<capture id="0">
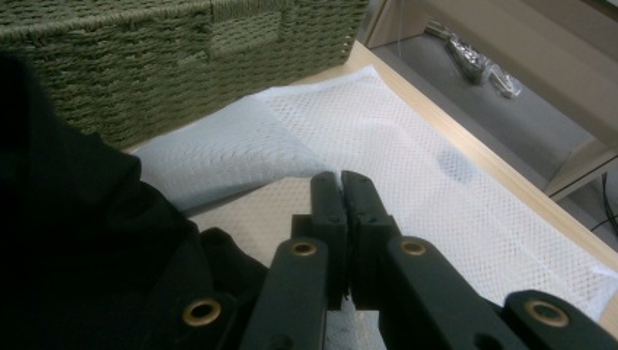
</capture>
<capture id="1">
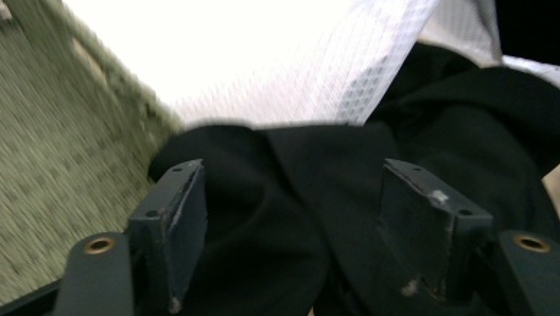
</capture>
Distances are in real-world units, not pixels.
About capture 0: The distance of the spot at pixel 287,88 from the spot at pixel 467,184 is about 23.8 cm.
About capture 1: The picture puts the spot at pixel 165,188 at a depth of 7.9 cm.
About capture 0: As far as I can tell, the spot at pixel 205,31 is 26.2 cm from the camera.
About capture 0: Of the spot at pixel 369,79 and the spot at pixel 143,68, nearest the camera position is the spot at pixel 143,68.
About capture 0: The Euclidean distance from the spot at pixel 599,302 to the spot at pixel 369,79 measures 34.9 cm.
